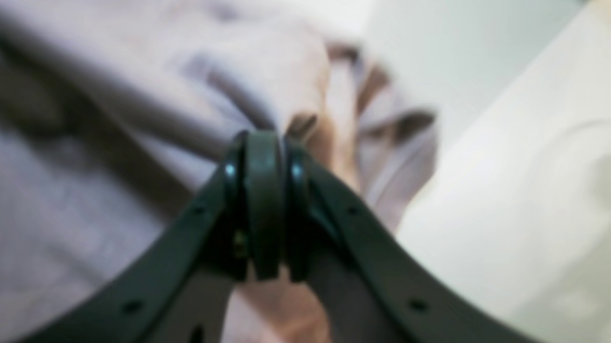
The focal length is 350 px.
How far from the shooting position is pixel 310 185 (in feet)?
0.314

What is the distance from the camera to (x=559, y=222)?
0.304 meters

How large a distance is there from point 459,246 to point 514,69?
0.491 feet

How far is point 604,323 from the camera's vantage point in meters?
0.315

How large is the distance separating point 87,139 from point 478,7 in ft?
0.963

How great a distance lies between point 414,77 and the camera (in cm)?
26.0

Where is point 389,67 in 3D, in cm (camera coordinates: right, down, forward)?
(5.7, -7.2, 25.3)

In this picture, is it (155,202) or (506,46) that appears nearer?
(155,202)

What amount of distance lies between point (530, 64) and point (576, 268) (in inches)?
6.82

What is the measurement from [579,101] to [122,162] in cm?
36.7

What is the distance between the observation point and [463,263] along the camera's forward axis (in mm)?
263

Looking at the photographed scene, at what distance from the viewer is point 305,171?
98 mm

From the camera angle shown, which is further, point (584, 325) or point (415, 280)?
point (584, 325)

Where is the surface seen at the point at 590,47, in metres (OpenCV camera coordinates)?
(0.252, -0.110, 0.336)

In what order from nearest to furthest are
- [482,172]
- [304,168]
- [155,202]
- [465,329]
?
1. [465,329]
2. [304,168]
3. [155,202]
4. [482,172]

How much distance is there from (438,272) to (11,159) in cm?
26.8

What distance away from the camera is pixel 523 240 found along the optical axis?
0.942ft

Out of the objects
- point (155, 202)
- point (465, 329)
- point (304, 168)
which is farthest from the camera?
point (155, 202)

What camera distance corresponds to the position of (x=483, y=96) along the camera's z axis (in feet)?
0.931

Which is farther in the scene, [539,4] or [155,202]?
[539,4]

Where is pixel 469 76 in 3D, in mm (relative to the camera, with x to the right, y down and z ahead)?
(123, -71, 280)

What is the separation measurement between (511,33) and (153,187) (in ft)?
0.974

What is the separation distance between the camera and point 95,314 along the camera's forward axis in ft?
0.171
